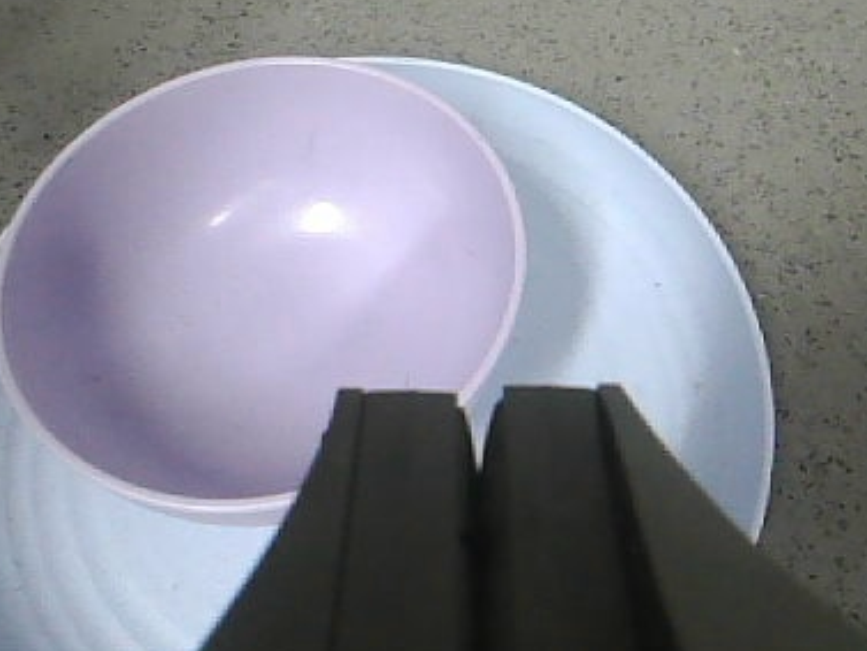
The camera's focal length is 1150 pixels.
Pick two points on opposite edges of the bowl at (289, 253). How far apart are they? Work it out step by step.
True size ≈ 13.2 cm
Edge pixels: (27, 417), (480, 135)
Size in the image = √((480 - 27)² + (417 - 135)²) = 534 px
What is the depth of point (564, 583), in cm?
8.7
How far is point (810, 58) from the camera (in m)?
0.411
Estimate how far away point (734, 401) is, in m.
0.306
